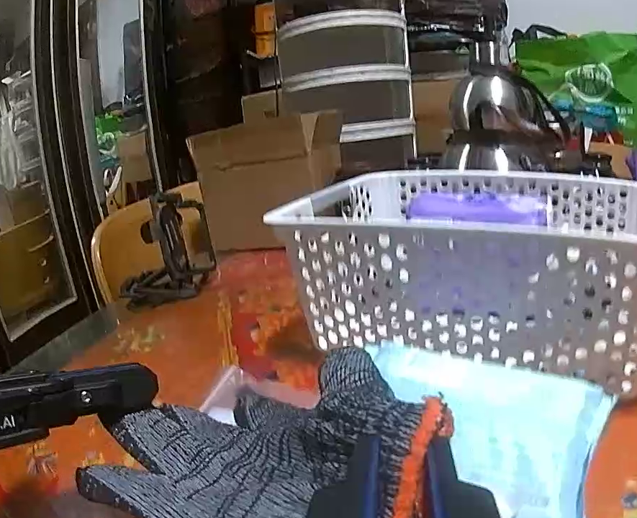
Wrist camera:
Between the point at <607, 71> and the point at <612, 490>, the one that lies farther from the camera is the point at <607, 71>.
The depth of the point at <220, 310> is 50.2 cm.
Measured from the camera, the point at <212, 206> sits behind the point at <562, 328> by 47.6 cm.
